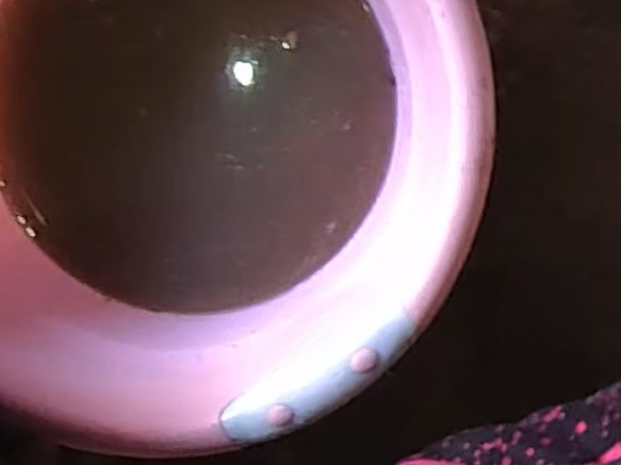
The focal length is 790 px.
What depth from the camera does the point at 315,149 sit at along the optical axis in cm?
50.1

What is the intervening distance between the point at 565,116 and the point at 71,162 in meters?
0.33

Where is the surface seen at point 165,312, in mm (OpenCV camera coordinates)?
(-93, 50, 527)

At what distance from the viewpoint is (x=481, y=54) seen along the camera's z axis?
14.91 inches

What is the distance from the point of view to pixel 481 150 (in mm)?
391

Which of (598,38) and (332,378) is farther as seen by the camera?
(598,38)

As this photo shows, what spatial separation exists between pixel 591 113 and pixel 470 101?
0.19m

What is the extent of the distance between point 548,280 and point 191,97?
286 millimetres

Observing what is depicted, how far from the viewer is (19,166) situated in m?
0.52

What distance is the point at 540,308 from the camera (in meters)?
0.58

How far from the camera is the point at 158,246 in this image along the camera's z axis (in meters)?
0.53

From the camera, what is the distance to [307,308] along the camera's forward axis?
48.8 centimetres

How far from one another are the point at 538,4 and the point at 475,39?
161mm

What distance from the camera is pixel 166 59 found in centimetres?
50.2

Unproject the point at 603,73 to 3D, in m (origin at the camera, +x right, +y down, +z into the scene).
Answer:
(0.199, -0.108, 0.522)

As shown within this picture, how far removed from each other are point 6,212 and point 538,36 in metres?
0.36

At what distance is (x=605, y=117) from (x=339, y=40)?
0.20 meters

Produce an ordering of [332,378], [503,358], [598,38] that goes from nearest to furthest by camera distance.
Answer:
[332,378] < [598,38] < [503,358]

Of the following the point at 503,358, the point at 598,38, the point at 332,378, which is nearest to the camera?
the point at 332,378

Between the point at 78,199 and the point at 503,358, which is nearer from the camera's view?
the point at 78,199

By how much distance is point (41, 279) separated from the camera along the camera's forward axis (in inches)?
20.30

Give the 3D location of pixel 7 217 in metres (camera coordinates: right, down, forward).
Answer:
(-0.188, -0.011, 0.510)
